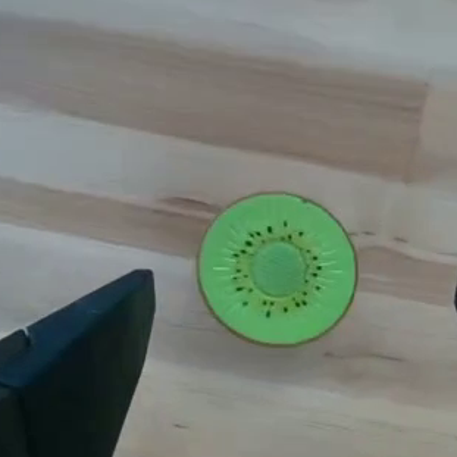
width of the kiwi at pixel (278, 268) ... 1.9 inches
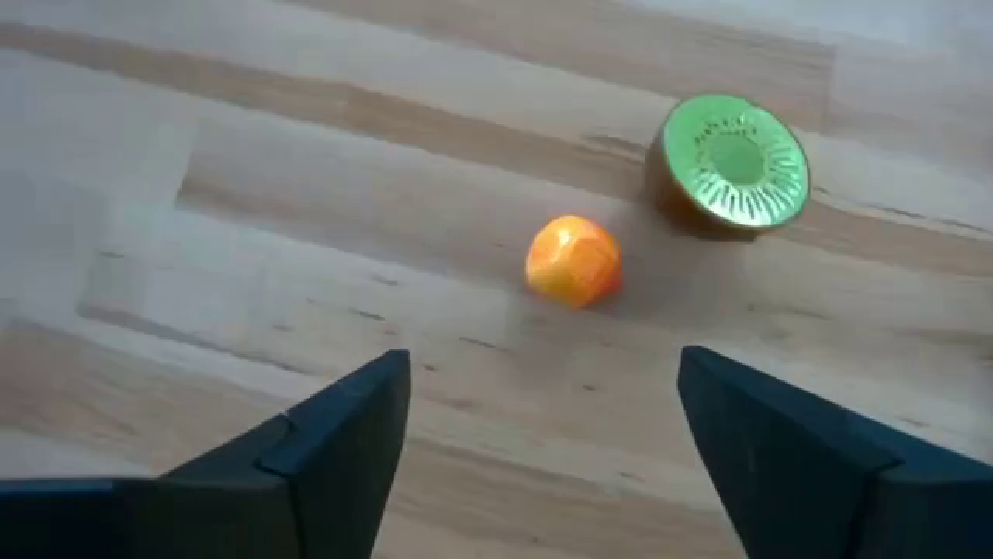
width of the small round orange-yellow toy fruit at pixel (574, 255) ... 1.3 inches
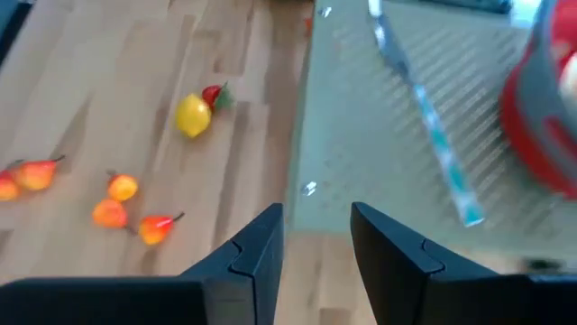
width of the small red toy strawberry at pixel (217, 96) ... 1.4 inches
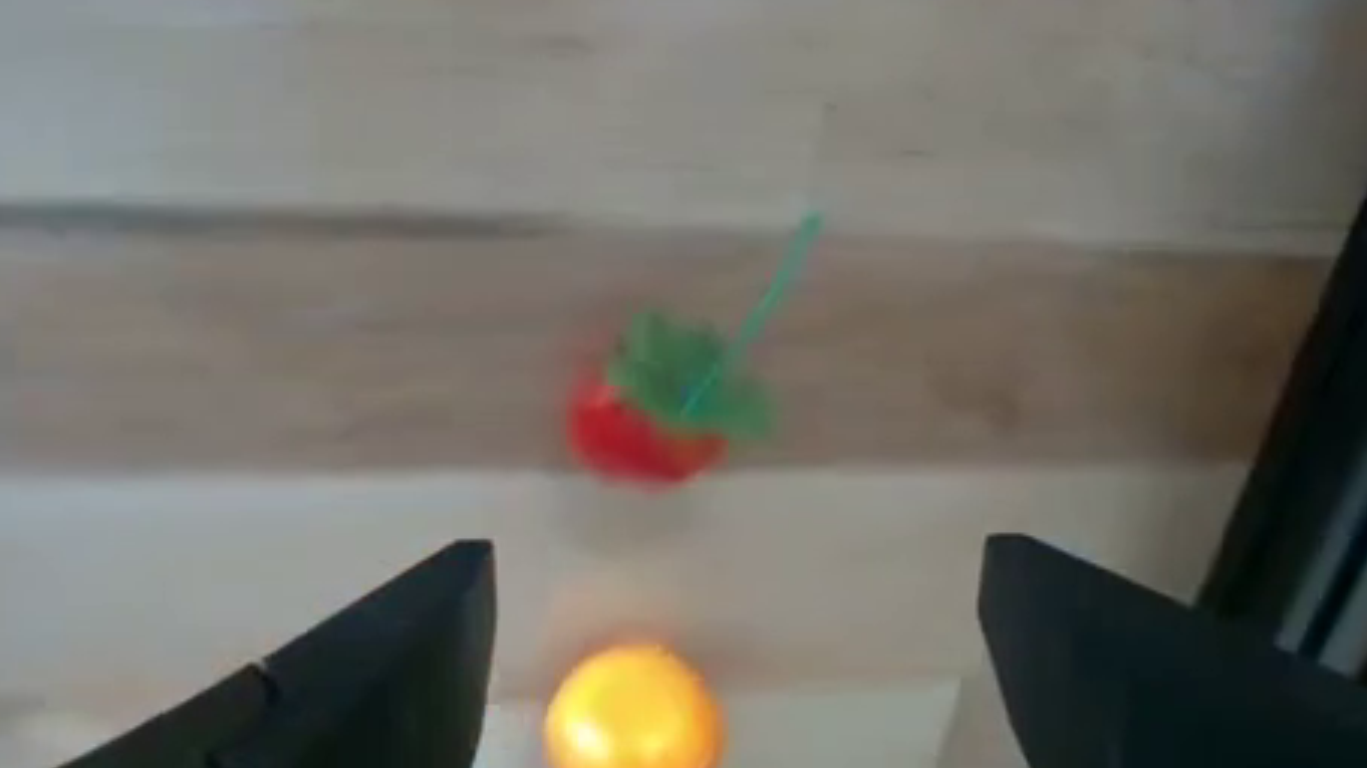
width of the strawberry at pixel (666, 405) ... 1.2 inches
